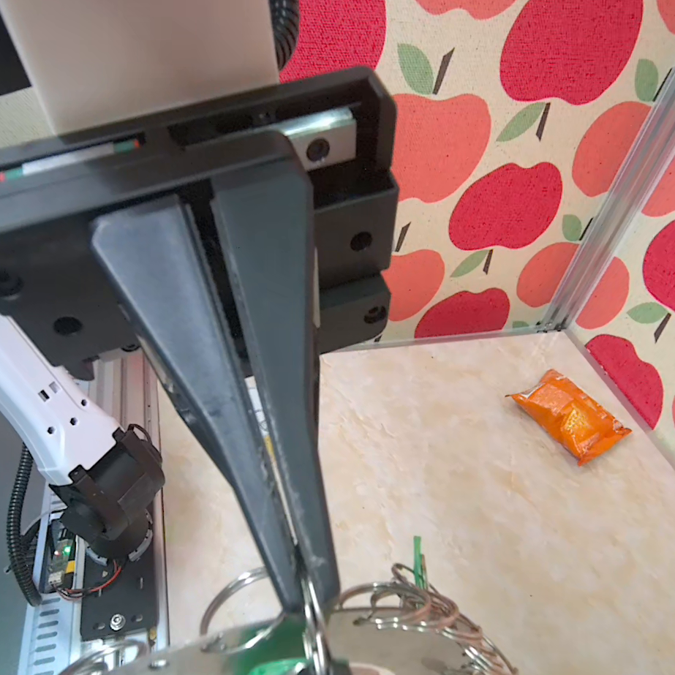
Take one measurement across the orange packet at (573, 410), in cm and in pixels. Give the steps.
True size ~ 7.6 cm
Edges: (550, 434), (587, 396)
Apparent size = sqrt((587 - 550)**2 + (434 - 396)**2) = 53 px
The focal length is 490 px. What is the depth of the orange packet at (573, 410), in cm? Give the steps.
Depth = focal length * true size / apparent size = 490 * 7.6 / 53 = 70.3 cm
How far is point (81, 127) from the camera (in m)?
0.108
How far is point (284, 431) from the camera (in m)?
0.092
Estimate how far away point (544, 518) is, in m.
0.626
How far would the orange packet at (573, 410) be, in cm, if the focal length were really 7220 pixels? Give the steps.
Depth = focal length * true size / apparent size = 7220 * 7.6 / 53 = 1035.3 cm
